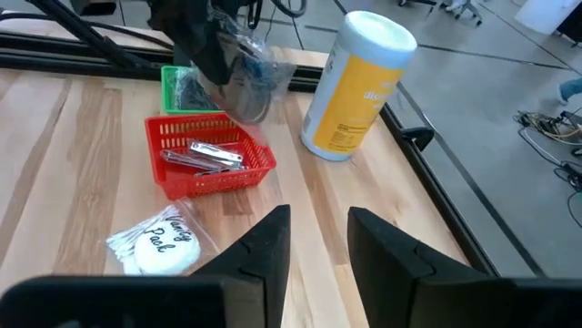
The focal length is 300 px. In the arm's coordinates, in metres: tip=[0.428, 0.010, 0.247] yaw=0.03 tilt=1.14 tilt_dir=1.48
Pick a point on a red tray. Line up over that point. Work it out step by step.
Red tray: pixel (207, 157)
Going straight down, the gripper lands: below the picture
Error right in the picture ≈ -0.077 m
Error up in the picture ≈ 0.246 m
Picture right, in the arm's axes = (cos(yaw), sin(yaw)) = (cos(0.03), sin(0.03)) = (1.000, 0.030)
Picture up, in the arm's axes = (-sin(yaw), cos(yaw)) = (-0.030, 1.000)
Move = error right * picture right + error up * picture up = -0.077 * (1.000, 0.030) + 0.246 * (-0.030, 1.000) = (-0.084, 0.244) m
Goal = tip + move = (0.428, 0.010) + (-0.084, 0.244) = (0.344, 0.254) m
Length of the move = sqrt((-0.084)^2 + 0.244^2) = 0.258 m
Lined up before moving (within 0.02 m)? 0.258 >= 0.02, so no
